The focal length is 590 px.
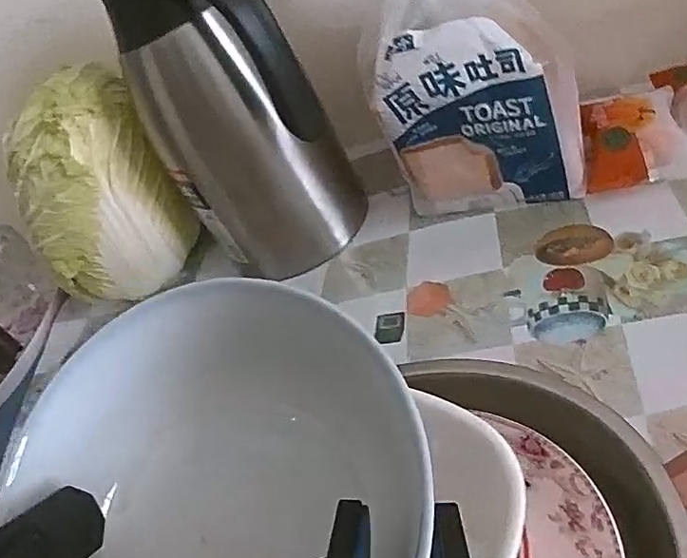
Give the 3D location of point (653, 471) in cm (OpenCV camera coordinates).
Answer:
(12.3, 7.3, 19.8)

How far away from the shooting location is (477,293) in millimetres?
374

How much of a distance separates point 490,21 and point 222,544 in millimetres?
326

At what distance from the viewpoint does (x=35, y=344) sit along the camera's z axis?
1.795 feet

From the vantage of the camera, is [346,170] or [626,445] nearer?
[626,445]

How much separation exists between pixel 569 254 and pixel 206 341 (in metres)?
0.285

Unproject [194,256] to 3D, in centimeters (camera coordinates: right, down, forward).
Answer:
(-14.3, -2.4, 54.8)

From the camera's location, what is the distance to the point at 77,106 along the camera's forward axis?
40.1cm

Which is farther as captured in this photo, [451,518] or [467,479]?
[467,479]

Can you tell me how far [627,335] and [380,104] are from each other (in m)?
0.213

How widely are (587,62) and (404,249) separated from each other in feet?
0.828

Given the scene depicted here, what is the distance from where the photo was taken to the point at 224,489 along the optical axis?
0.494 ft

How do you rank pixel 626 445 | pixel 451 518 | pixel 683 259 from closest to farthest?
pixel 451 518, pixel 626 445, pixel 683 259

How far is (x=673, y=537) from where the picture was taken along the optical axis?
0.576 feet

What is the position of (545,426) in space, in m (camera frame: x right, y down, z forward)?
(0.089, 0.064, 0.241)

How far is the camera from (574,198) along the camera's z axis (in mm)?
399

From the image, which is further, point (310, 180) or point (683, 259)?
point (310, 180)

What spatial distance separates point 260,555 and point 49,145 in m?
0.372

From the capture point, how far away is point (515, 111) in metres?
0.352

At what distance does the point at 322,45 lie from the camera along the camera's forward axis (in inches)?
19.46

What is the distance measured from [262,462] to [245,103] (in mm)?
294

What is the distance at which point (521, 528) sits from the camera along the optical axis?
0.140 metres

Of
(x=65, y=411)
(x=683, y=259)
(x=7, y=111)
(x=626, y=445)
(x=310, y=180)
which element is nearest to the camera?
(x=65, y=411)
